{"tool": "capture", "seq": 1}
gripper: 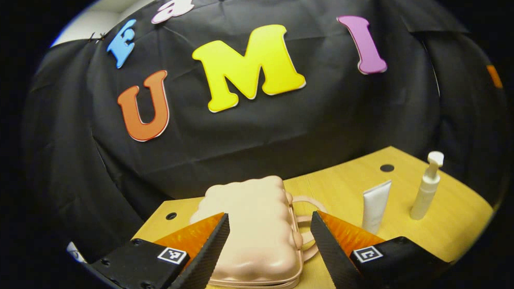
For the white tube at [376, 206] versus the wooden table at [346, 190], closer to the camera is the white tube.
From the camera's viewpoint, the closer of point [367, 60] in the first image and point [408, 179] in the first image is point [408, 179] in the first image.
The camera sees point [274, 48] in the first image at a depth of 46.9 cm.
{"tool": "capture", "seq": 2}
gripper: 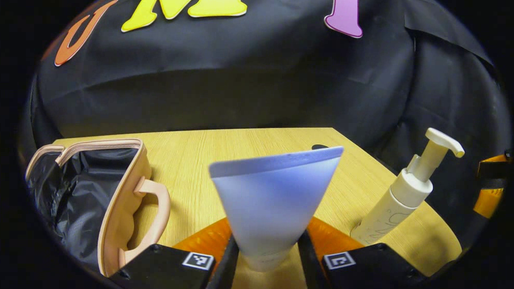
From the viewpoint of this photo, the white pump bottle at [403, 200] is 9.9 cm away.
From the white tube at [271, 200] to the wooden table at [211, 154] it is 29.2 cm.
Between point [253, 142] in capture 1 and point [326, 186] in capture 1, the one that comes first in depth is point [326, 186] in capture 1.
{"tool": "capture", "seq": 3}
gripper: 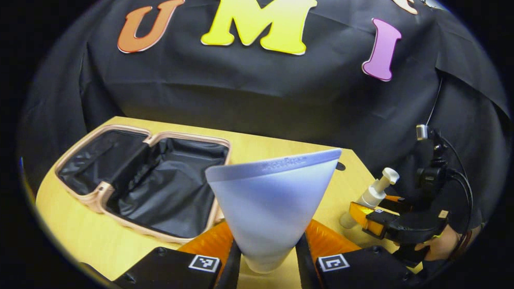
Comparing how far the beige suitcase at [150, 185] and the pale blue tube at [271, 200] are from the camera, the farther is the beige suitcase.
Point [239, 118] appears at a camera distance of 58.6 cm.
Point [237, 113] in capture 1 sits 54.6 cm from the camera.
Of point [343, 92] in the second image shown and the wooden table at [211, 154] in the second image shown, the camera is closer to the wooden table at [211, 154] in the second image shown.
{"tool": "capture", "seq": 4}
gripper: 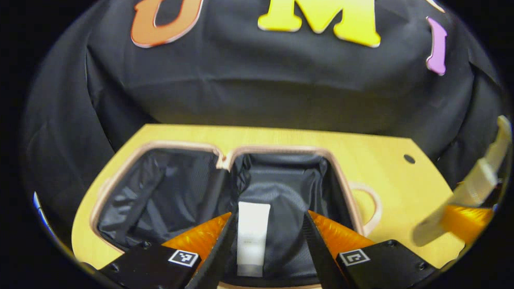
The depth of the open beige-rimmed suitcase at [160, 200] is 23.9 cm.
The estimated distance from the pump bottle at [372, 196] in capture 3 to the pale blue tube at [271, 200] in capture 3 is 28.4 cm.
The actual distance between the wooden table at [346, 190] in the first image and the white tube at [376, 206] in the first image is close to 24.3 cm.
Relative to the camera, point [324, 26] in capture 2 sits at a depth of 32.5 cm.
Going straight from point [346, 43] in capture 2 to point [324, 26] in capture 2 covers 9.4 cm.
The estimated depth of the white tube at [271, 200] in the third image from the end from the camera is 6.7 cm.
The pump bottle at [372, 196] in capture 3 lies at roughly 24.0 cm from the camera.
